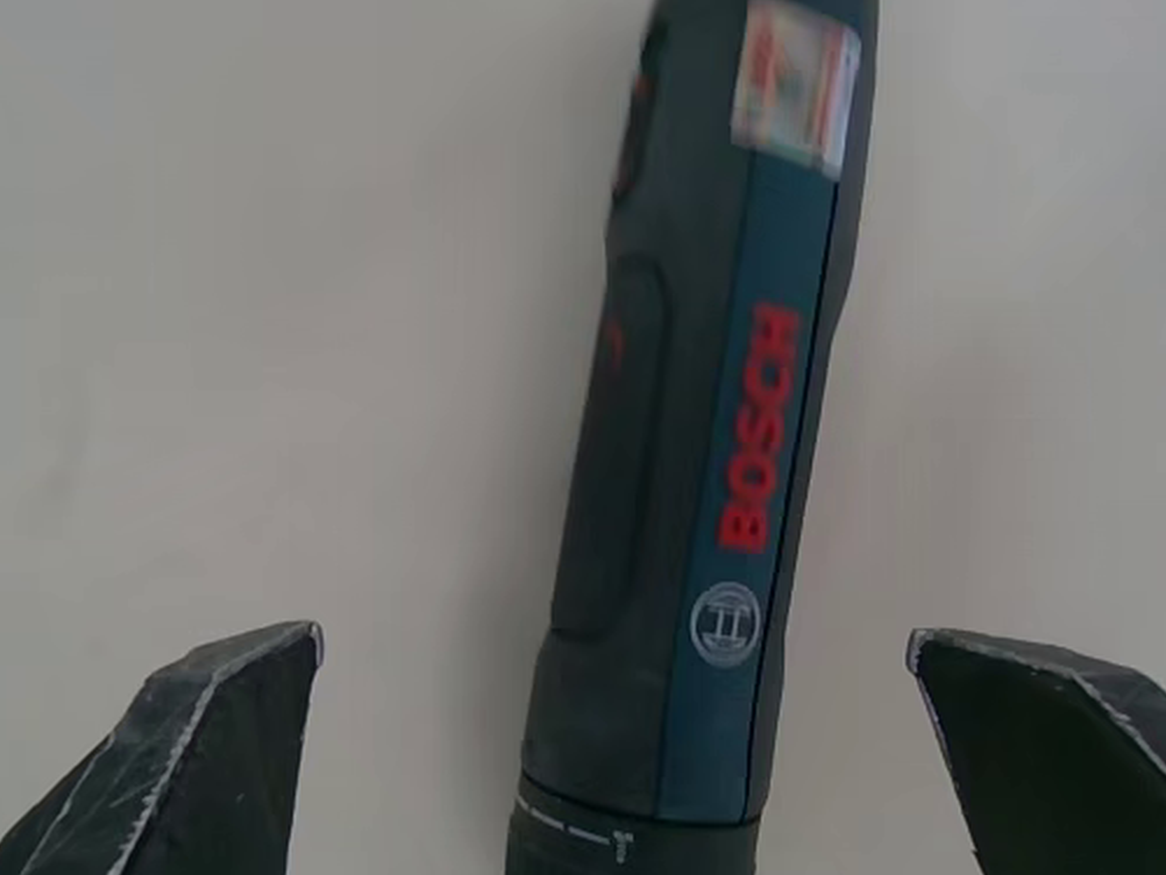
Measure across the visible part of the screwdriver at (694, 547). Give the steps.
Physical size ≈ 3.1 cm
Edge pixels: (564, 526), (793, 563)
Size in the image = √((793 − 564)² + (563 − 526)²) = 232 px
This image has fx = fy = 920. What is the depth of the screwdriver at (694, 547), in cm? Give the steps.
Distance = focal length × physical size ÷ size in the image = 920 × 3.1 ÷ 232 = 12.3 cm
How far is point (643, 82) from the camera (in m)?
0.125
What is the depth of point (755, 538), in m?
0.118
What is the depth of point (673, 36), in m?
0.122
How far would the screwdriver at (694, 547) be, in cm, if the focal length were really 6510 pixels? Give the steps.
Distance = focal length × physical size ÷ size in the image = 6510 × 3.1 ÷ 232 = 87.0 cm
